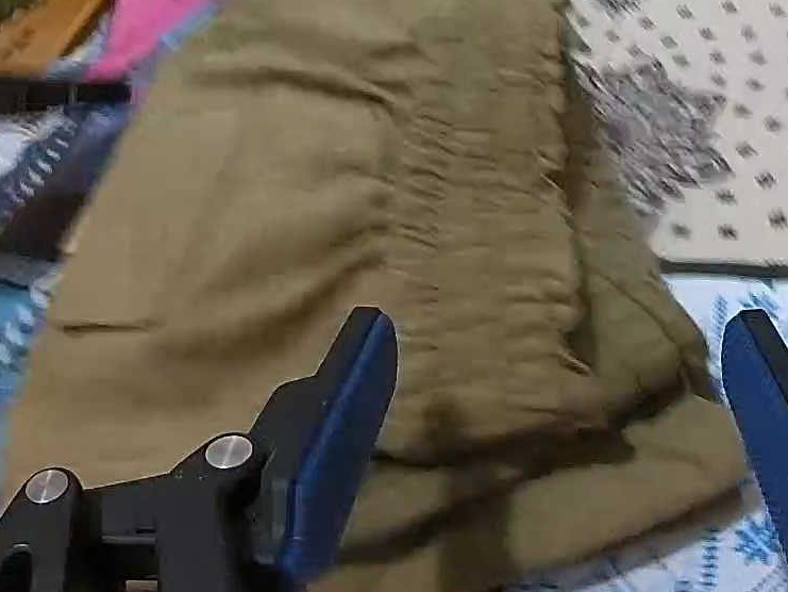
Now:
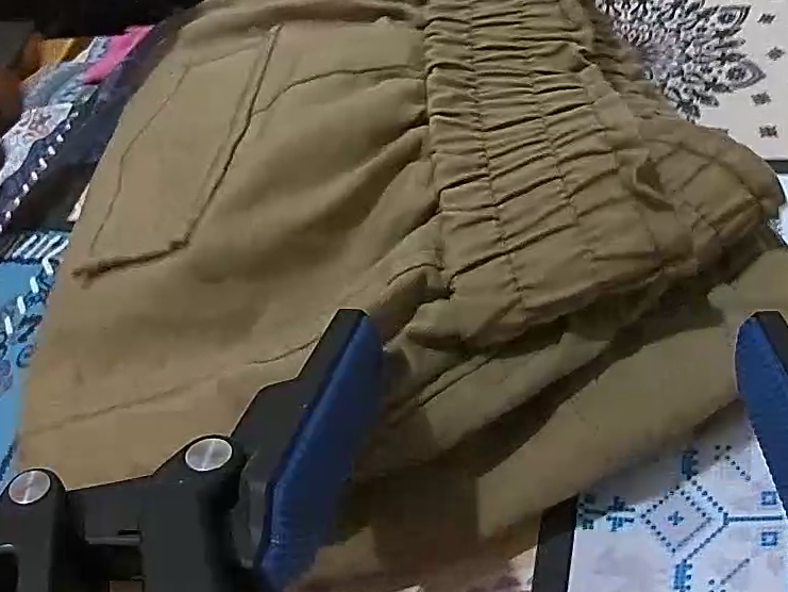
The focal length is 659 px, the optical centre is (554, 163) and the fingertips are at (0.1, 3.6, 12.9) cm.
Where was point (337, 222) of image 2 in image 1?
[294, 320]
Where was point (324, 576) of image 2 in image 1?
out of view
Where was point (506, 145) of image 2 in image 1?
[459, 270]
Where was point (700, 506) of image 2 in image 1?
[618, 588]
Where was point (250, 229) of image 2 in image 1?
[214, 315]
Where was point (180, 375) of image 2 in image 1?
[151, 438]
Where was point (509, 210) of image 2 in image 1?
[450, 342]
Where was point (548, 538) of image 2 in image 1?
out of view
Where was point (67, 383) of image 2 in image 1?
[51, 428]
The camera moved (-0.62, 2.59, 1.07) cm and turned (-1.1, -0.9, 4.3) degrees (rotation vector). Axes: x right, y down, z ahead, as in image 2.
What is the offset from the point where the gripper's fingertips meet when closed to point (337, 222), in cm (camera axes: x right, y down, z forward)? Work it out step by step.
Match in image 1: (294, 320)
Lens distortion: too large to triangulate
Estimated depth ≈ 14.5 cm
Right of the camera ≈ -5.0 cm
Down from the camera ≈ 1.4 cm
From the fingertips = (right, down, depth) - fingertips = (-5.0, 1.4, 14.5) - (0.1, 3.6, 12.9) = (-5.1, -2.2, 1.6) cm
Would the fingertips close on that exact spot? no
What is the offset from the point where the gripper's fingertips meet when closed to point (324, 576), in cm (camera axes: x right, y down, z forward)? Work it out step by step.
Match in image 1: out of view, so can't triangulate
Estimated depth ≈ 11.8 cm
Right of the camera ≈ -5.1 cm
Down from the camera ≈ 9.1 cm
From the fingertips = (right, down, depth) - fingertips = (-5.1, 9.1, 11.8) - (0.1, 3.6, 12.9) = (-5.2, 5.5, -1.1) cm
Would the fingertips close on that exact spot? no
